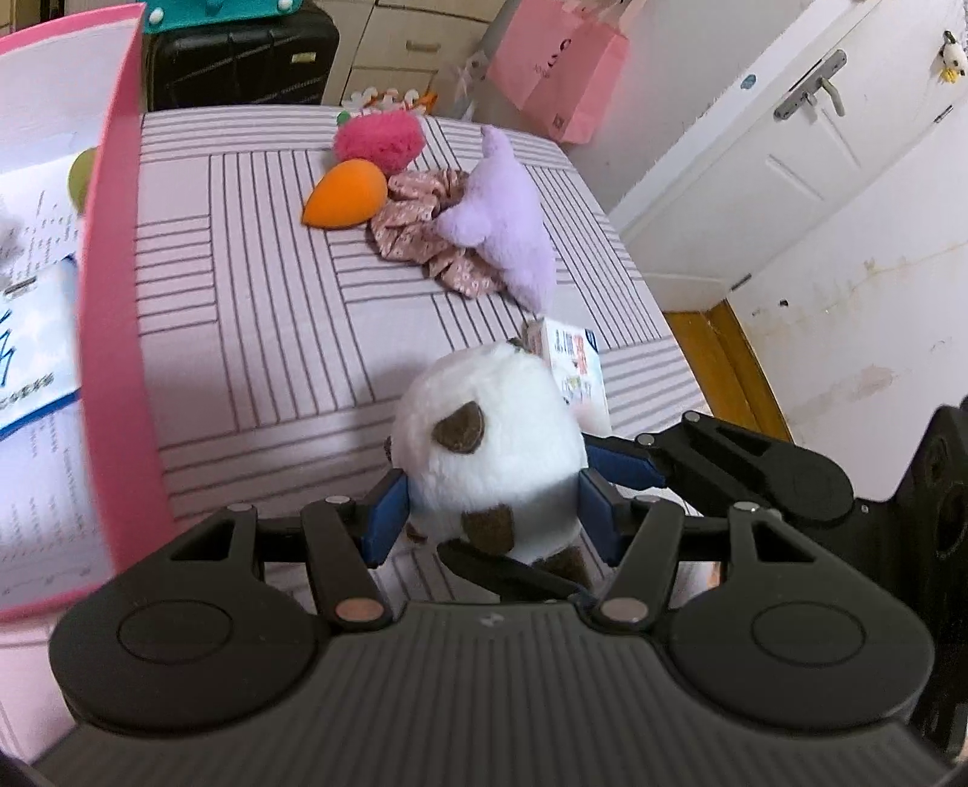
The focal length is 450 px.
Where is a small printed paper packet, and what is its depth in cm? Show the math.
Pixel: (574, 364)
Edge pixels: (539, 318), (608, 409)
Apparent size = √((608 - 539)² + (409 - 318)²) = 114 px
True size ≈ 6.9 cm
Depth = focal length · true size / apparent size = 450 · 6.9 / 114 = 27.2 cm
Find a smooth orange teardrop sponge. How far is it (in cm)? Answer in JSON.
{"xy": [344, 192], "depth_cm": 23.6}
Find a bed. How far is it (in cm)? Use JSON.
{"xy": [254, 338], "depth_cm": 20.6}
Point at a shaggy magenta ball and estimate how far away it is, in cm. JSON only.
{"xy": [377, 135], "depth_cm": 24.3}
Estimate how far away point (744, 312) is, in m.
1.567
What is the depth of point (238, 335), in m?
0.202
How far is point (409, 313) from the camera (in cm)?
25.7
